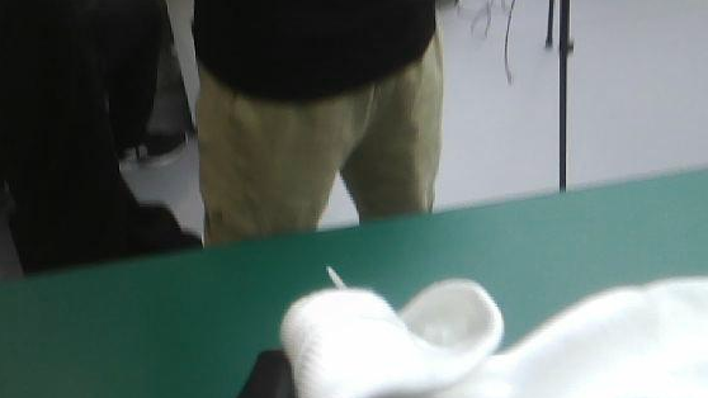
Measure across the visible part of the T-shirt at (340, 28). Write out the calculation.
Physical size ≈ 30.9 cm
Edge pixels: (194, 28), (434, 28)
Size in pixels = 434 − 194 = 240 px
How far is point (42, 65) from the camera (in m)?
1.14
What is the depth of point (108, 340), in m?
0.69
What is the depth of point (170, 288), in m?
0.73
